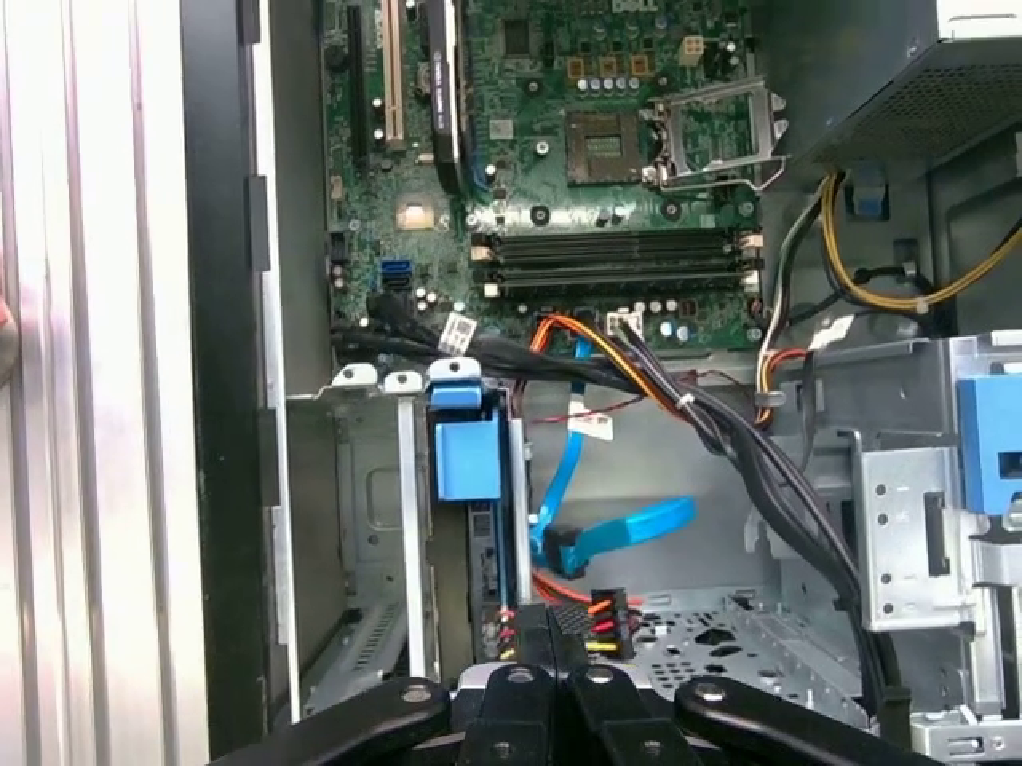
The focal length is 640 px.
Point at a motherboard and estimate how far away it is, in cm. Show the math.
Position in the image: (537, 158)
Edge pixels: (328, 177), (762, 177)
Apparent size = 762 − 328 = 434 px
Real size ≈ 24.1 cm
Depth = focal length × real size / apparent size = 640 × 24.1 / 434 = 35.5 cm
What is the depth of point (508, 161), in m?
0.360
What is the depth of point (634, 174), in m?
0.358
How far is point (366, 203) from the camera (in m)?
0.358
